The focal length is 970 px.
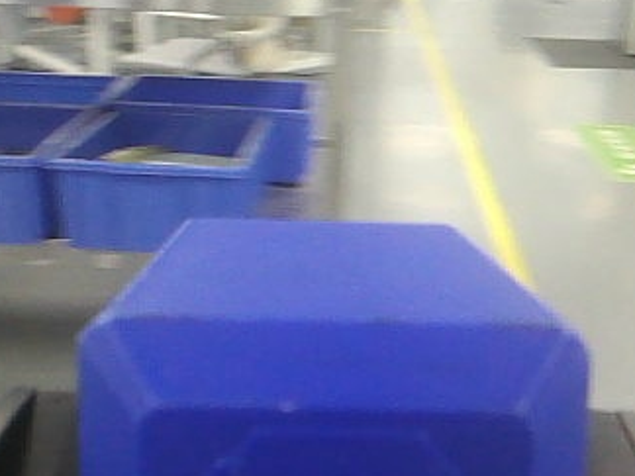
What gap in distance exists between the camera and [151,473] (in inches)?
2.98

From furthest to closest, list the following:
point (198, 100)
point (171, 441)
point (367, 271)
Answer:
point (198, 100) → point (367, 271) → point (171, 441)

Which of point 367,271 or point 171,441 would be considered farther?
point 367,271

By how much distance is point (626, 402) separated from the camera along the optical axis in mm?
2055

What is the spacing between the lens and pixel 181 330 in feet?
0.27

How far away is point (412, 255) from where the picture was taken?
11.2 centimetres

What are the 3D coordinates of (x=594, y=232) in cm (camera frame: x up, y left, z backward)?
(1.6, -79.2, -280.1)

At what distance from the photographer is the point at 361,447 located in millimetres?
76

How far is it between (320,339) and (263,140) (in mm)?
1763

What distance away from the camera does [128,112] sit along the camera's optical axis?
203.1 centimetres

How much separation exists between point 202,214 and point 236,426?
1594 millimetres

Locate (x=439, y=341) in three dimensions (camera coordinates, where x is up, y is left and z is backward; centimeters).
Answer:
(-0.9, -1.0, -8.2)

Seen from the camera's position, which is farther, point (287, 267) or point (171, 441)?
point (287, 267)

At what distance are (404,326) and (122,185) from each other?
1.60 metres

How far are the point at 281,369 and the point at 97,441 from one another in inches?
0.68

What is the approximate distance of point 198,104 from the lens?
7.063 ft

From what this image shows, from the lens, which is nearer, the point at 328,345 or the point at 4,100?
the point at 328,345

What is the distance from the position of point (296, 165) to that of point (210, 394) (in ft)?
6.30

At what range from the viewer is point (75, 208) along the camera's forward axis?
5.442 ft

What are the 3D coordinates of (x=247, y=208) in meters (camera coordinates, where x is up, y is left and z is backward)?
(0.050, 0.121, -1.678)

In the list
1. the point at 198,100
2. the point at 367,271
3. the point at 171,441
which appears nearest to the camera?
the point at 171,441

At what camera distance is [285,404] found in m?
0.08
